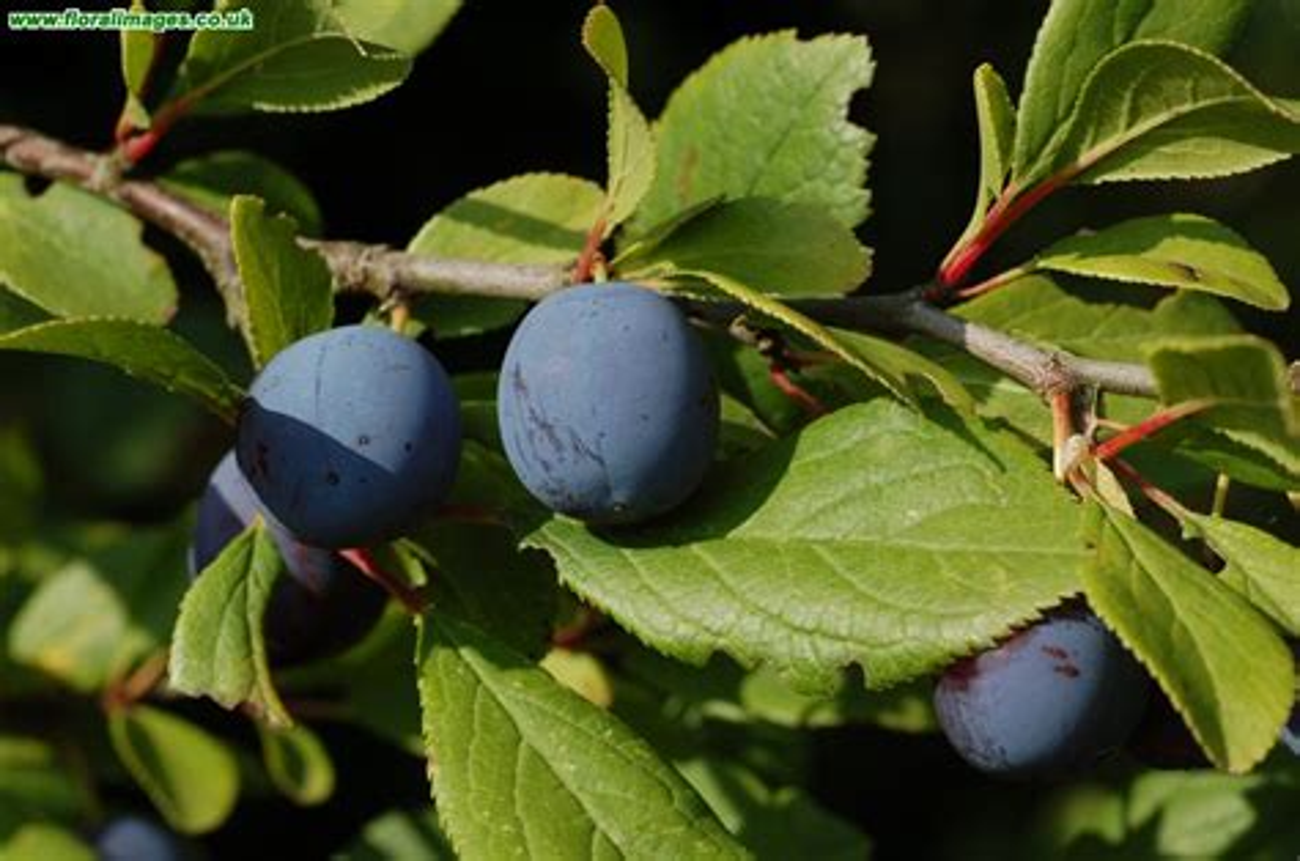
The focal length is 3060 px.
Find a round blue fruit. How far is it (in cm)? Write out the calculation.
Position in the image: (607, 404)
Endpoints: (582, 286), (629, 522)
Apparent size = sqrt((629 - 582)^2 + (522 - 286)^2) = 241 px
Physical size ≈ 1.6 cm
Distance from the camera = focal length * physical size / apparent size = 3060 * 1.6 / 241 = 20.3 cm
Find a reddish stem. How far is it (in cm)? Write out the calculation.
Position in the image: (994, 228)
Endpoints: (936, 286), (1070, 171)
Apparent size = sqrt((1070 - 936)^2 + (286 - 171)^2) = 177 px
Physical size ≈ 1.2 cm
Distance from the camera = focal length * physical size / apparent size = 3060 * 1.2 / 177 = 20.7 cm
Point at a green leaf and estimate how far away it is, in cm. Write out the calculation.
Position in the image: (840, 549)
Endpoints: (566, 582), (1076, 522)
Apparent size = sqrt((1076 - 566)^2 + (582 - 522)^2) = 514 px
Physical size ≈ 3.3 cm
Distance from the camera = focal length * physical size / apparent size = 3060 * 3.3 / 514 = 19.6 cm
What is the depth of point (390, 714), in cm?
27.3
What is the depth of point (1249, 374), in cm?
18.1
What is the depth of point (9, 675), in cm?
28.6
